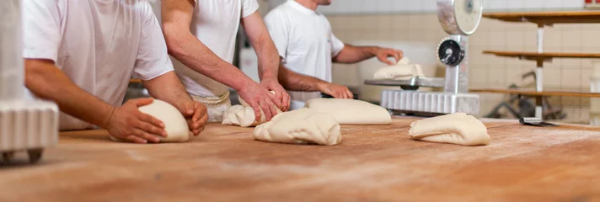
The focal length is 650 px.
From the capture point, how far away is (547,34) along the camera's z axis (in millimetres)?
5582

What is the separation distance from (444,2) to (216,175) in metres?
1.82

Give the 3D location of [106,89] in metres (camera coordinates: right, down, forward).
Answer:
(-0.58, -0.03, 1.96)

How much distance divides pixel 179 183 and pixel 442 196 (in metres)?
0.40

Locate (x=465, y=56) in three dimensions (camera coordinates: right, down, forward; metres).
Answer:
(0.71, -0.19, 2.77)

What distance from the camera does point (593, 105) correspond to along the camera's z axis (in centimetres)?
416

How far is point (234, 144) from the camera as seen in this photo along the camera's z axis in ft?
5.17

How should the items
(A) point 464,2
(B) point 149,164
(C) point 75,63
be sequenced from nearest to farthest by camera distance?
(B) point 149,164
(C) point 75,63
(A) point 464,2

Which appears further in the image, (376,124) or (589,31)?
(589,31)

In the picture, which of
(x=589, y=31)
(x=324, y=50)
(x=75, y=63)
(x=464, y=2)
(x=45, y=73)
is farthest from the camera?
(x=589, y=31)

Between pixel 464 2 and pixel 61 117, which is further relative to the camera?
pixel 464 2

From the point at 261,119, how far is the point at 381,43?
3.73 m

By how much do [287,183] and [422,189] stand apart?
0.69 ft

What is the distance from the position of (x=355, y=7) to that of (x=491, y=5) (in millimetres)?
1340

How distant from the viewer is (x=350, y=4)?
6477 mm

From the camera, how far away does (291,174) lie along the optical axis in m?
1.12

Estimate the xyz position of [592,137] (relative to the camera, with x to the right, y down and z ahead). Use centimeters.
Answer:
(93, 12, 206)

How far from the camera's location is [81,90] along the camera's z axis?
1.52m

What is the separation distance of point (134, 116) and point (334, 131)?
1.58 ft

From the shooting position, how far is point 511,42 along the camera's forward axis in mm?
5711

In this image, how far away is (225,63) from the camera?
2.20 meters

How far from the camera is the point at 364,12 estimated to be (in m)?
6.41
